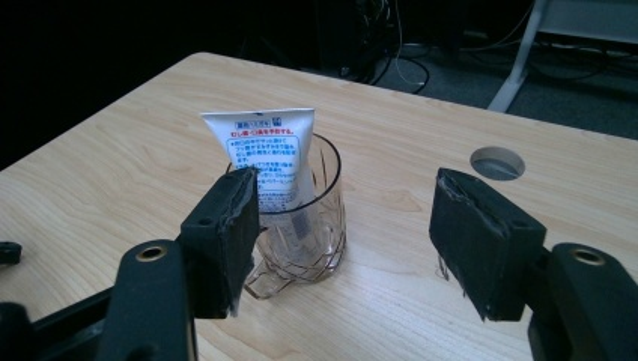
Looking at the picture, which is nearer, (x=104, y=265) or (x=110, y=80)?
(x=104, y=265)

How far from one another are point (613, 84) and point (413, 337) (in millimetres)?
1749

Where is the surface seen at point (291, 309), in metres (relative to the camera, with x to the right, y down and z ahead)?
(-0.021, 0.099, 0.251)

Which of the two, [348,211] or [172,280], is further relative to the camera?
[348,211]

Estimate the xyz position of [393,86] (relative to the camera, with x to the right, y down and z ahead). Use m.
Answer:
(0.367, -0.460, 1.600)

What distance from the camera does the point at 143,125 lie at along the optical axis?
0.463 m

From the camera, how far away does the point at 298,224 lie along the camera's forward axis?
0.198 metres

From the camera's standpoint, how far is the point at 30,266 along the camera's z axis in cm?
31.5

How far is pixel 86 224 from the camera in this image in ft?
1.126

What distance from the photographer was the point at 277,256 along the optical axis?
0.229 m

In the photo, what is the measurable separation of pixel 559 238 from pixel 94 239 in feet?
1.394

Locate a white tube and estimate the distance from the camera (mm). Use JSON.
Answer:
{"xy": [265, 158], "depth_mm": 182}

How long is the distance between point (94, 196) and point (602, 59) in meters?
2.058

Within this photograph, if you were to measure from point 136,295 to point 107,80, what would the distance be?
2.835 ft

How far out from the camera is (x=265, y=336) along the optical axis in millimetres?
240

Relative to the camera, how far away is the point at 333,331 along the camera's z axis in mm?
235

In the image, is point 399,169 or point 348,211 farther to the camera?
point 399,169

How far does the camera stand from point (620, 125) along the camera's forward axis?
1228 millimetres
